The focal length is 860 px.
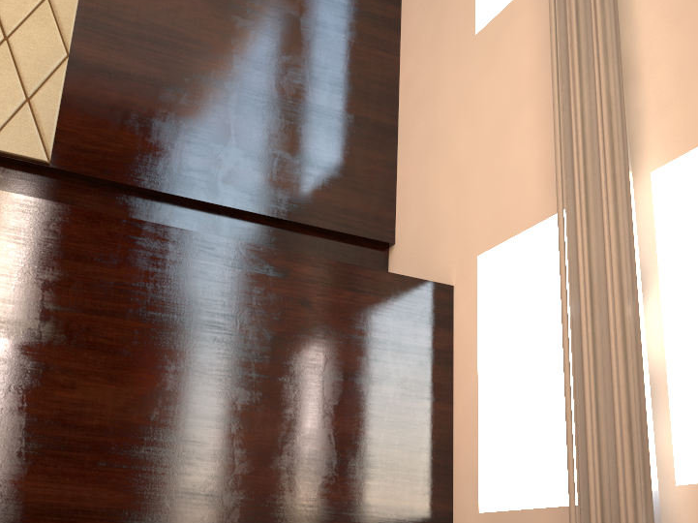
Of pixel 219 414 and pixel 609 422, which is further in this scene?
pixel 219 414

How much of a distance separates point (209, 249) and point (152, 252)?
0.25 metres

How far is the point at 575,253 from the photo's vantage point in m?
3.24

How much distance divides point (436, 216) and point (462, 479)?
1.34 metres

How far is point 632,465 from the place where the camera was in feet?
8.94

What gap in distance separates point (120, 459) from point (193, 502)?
323 millimetres

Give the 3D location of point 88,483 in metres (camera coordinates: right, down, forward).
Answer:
(-0.96, 0.82, 3.09)

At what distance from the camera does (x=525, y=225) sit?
3.66 m

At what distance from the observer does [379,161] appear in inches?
191

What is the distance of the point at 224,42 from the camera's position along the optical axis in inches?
183

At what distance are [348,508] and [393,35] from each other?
2.91 meters

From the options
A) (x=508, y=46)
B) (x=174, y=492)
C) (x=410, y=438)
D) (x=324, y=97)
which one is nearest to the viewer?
(x=174, y=492)

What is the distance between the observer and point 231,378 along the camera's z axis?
11.3 ft

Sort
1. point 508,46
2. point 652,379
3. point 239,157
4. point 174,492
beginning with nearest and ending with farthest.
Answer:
point 652,379
point 174,492
point 508,46
point 239,157

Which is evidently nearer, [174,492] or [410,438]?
[174,492]

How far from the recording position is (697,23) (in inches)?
118

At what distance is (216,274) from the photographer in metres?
3.56

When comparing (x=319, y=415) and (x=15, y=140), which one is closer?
(x=319, y=415)

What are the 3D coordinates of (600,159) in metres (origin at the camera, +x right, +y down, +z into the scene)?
(0.90, -0.36, 3.13)

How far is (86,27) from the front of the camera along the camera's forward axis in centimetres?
430

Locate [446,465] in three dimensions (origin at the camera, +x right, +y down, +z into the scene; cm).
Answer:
(43, 89, 377)

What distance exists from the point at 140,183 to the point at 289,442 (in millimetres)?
1529

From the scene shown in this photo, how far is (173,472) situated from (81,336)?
2.06ft
